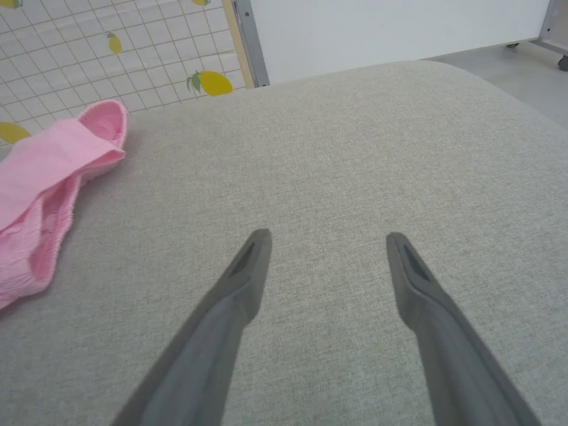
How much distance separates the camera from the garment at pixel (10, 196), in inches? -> 8.8 inches
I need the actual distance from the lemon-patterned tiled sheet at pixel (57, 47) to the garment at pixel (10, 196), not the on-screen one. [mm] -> 745 millimeters
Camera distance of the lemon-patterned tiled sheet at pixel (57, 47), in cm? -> 74.7 centimeters
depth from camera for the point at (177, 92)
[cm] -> 86.2 centimeters
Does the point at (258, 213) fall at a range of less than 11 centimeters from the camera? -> no
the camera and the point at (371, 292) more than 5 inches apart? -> yes
